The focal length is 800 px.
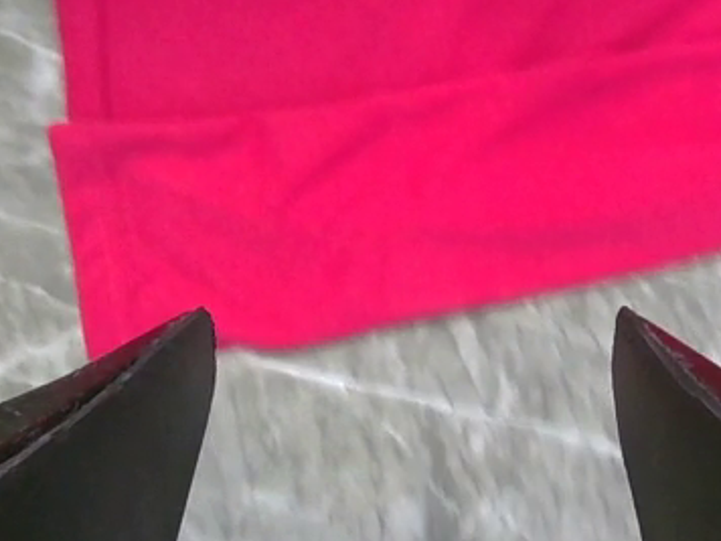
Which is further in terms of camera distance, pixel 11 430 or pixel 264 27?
pixel 264 27

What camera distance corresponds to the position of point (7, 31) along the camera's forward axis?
0.334 metres

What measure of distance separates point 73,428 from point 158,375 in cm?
2.8

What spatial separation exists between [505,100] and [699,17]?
3.70 inches

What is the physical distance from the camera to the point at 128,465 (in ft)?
0.380

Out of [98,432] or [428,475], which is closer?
[98,432]

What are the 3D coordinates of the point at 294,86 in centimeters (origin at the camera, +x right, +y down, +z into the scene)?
(-2.7, -7.5, 32.7)

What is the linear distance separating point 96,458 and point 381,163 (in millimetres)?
228

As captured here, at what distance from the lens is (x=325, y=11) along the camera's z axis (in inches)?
12.93

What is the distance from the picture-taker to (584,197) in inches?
12.56

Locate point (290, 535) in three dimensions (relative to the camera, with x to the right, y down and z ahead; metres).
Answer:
(-0.027, 0.104, 0.321)

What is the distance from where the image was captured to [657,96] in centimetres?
32.0

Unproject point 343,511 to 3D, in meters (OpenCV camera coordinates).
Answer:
(-0.006, 0.095, 0.321)

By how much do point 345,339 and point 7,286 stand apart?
13.5cm

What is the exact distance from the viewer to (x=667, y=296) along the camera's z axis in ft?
1.059

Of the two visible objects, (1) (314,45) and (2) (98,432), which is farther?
(1) (314,45)

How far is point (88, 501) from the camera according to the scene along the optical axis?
104 mm

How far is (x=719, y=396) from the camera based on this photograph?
0.099m

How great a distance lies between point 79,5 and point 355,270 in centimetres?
15.6

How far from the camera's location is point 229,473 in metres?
0.322

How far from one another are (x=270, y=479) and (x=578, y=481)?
12.3 cm
